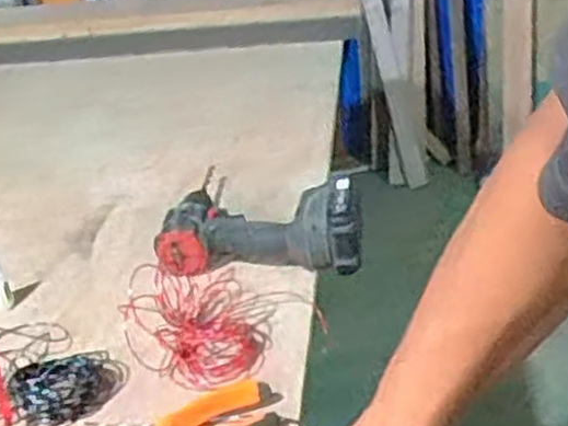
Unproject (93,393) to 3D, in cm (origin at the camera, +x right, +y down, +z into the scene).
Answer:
(-18.6, 17.6, 79.8)

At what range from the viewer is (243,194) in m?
1.180

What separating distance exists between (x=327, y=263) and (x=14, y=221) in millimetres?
480

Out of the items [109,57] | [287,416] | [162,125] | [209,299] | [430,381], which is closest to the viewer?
[430,381]

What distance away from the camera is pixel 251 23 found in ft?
6.031

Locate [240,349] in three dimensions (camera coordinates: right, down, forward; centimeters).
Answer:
(-4.5, 13.9, 83.8)

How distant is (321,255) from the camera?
946 millimetres

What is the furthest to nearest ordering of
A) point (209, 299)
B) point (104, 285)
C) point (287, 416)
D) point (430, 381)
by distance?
point (104, 285)
point (209, 299)
point (287, 416)
point (430, 381)

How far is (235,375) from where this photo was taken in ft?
2.645

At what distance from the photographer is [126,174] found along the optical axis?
133.1 centimetres

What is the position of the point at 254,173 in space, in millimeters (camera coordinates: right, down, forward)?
(-44, -58, 1228)

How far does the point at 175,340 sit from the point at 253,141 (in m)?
0.547

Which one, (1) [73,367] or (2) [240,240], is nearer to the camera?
(1) [73,367]

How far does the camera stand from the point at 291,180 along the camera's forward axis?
121.1 centimetres

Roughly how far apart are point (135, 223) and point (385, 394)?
70.3cm

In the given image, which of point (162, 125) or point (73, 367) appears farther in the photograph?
point (162, 125)

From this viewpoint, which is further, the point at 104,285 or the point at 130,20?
the point at 130,20

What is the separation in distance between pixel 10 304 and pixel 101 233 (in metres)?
0.183

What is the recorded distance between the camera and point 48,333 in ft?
2.975

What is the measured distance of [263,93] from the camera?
58.57 inches

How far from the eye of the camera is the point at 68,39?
1958mm

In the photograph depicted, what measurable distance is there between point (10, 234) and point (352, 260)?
487 millimetres

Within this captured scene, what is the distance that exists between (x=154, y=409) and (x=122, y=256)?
299 millimetres
